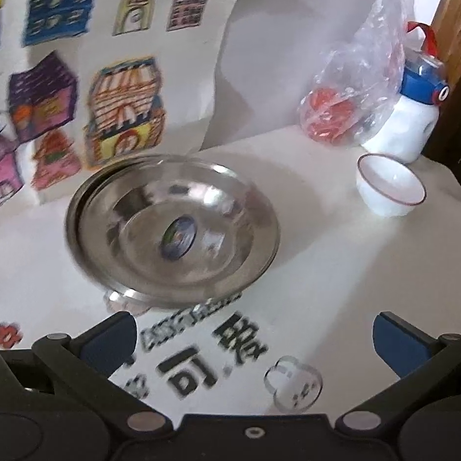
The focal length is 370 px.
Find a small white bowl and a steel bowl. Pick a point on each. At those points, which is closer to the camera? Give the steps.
Small white bowl: at (374, 169), depth ≈ 42.1 cm
Steel bowl: at (167, 231), depth ≈ 30.1 cm
Compare the depths: 30.1 < 42.1
Closer to the camera: steel bowl
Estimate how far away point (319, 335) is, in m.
0.274
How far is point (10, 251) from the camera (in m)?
0.253
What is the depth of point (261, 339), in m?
0.261
